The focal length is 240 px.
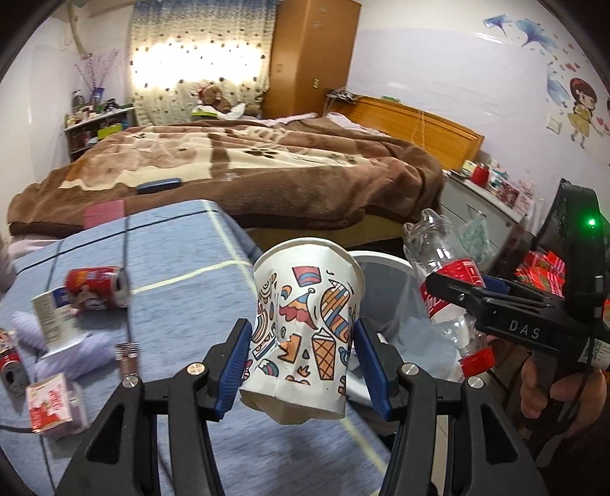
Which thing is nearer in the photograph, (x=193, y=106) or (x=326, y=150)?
(x=326, y=150)

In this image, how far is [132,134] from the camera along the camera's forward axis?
3.449 ft

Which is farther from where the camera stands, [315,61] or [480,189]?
[315,61]

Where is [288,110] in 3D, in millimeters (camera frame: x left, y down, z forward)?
(126, -1354, 1759)

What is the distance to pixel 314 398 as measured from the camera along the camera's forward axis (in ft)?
0.24

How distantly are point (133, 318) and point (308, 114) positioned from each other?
6.668 feet

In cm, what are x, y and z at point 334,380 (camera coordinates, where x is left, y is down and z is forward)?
(-1.2, 4.5, 8.2)

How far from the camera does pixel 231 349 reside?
0.08 meters

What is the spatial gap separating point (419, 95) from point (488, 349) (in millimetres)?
1743

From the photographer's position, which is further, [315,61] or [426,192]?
[315,61]

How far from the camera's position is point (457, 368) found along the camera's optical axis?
0.683ft

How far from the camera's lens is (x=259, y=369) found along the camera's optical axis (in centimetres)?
8.2

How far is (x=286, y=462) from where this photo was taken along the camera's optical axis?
13.5 cm

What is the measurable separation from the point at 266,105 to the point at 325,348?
104.50 inches

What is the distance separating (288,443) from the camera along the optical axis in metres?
0.15

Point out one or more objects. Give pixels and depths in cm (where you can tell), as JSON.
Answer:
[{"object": "patterned paper cup", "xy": [305, 324], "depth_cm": 8.8}, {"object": "small pink box", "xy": [50, 405]}, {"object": "white carton", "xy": [52, 317]}, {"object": "blue checked tablecloth", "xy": [183, 275], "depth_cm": 26.7}, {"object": "bottle", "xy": [463, 272], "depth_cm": 15.1}]

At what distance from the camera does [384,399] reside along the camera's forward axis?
0.06m

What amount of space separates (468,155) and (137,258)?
4.791 ft
